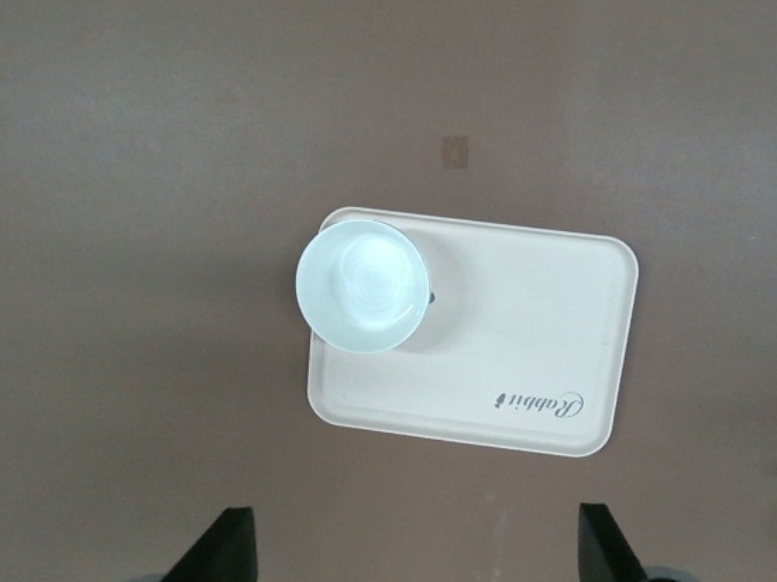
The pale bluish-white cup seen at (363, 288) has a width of 0.12 meters.
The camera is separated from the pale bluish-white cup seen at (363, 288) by 0.52 meters.
